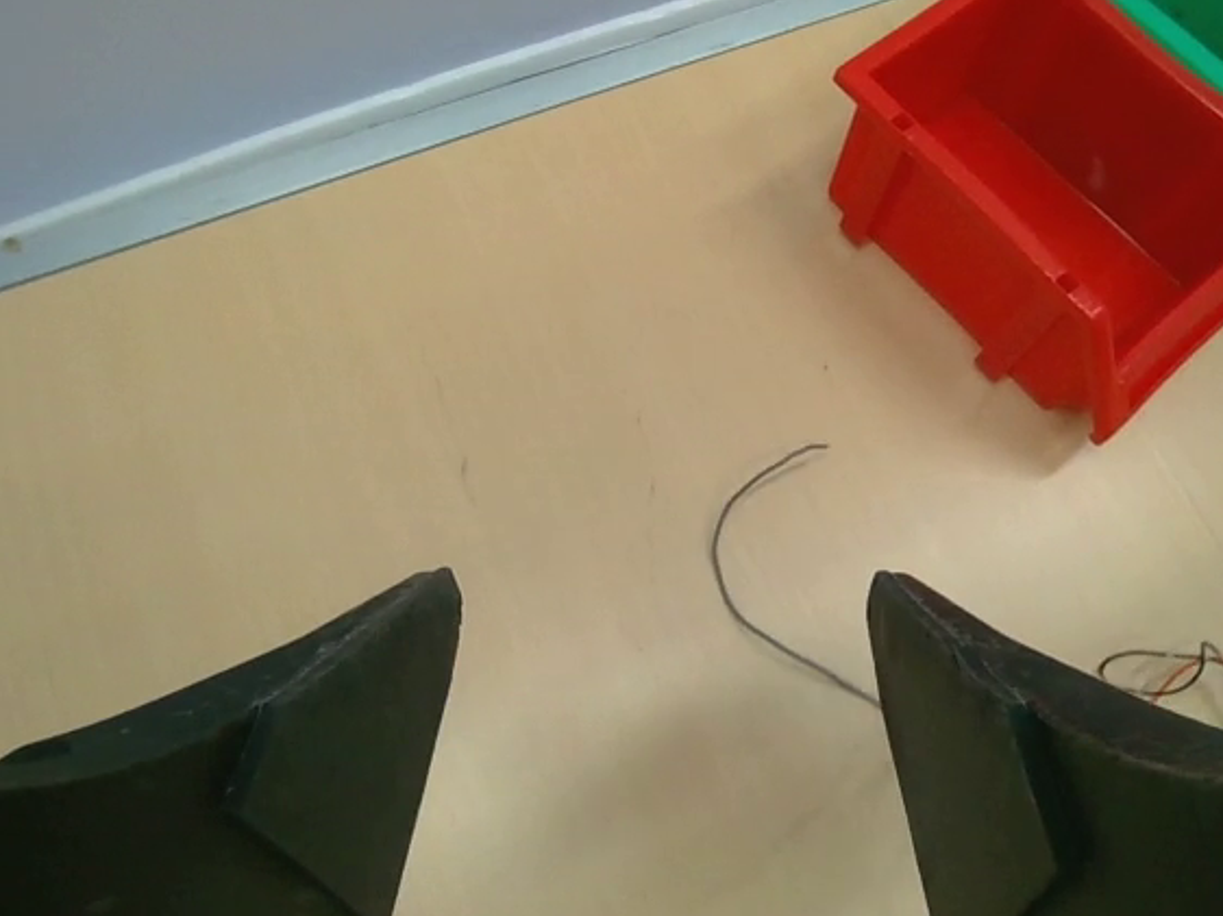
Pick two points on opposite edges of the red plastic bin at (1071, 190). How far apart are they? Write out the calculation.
Physical size ≈ 18.6 cm
Edges: (904, 29), (1211, 336)
Apparent size = √((1211 − 904)² + (336 − 29)²) = 434 px
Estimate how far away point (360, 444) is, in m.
0.360
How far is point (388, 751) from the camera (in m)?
0.116
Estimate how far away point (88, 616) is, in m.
0.334
